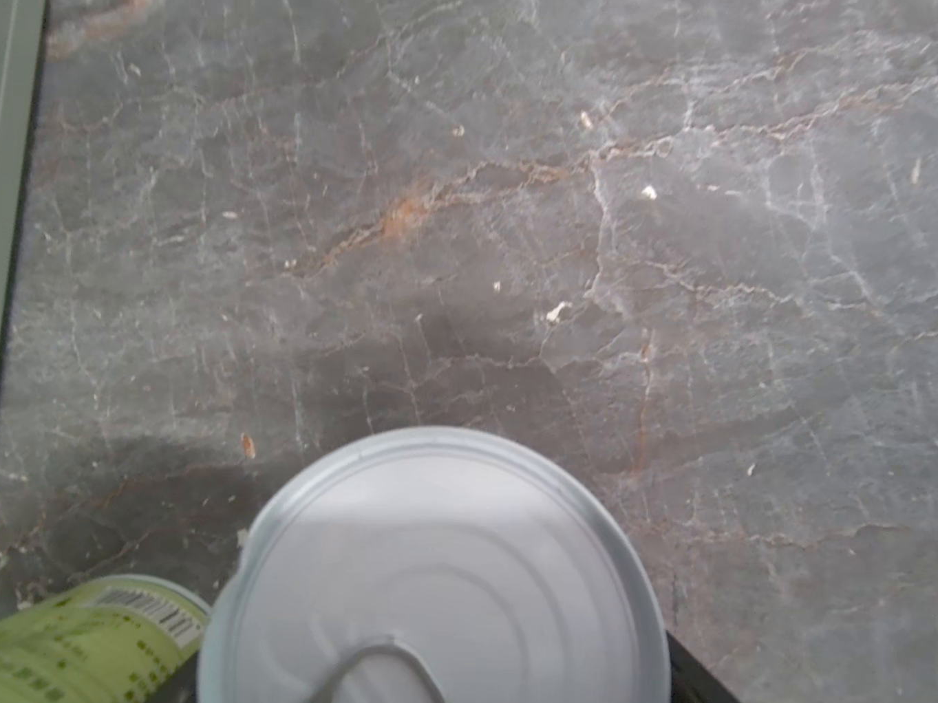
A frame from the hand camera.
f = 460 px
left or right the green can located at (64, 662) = left
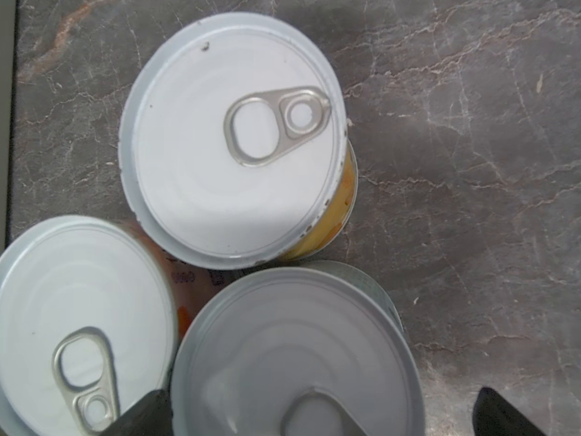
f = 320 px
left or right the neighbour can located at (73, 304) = left
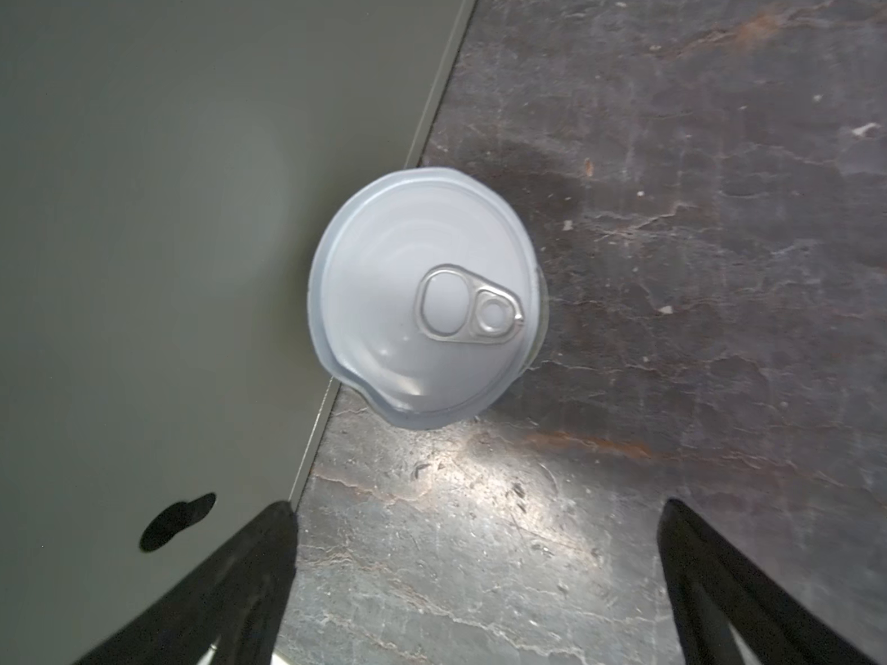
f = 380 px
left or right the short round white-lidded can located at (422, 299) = left
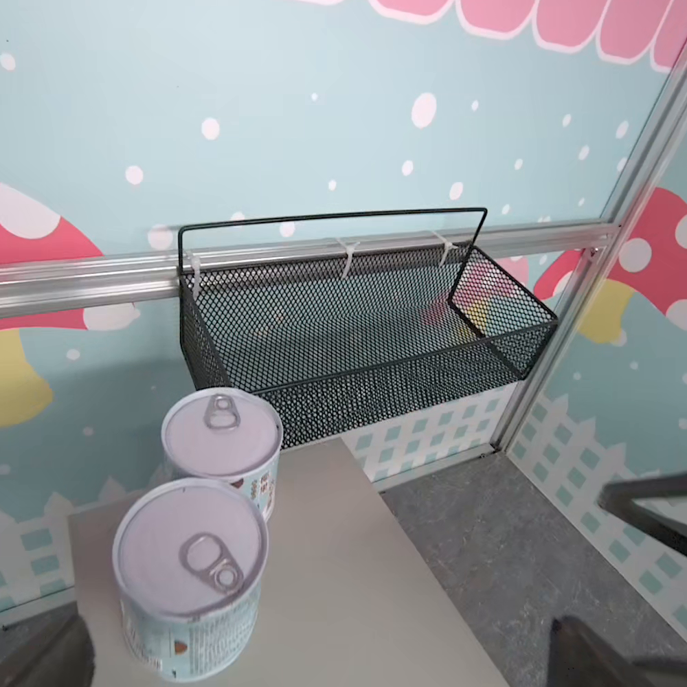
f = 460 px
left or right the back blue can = left
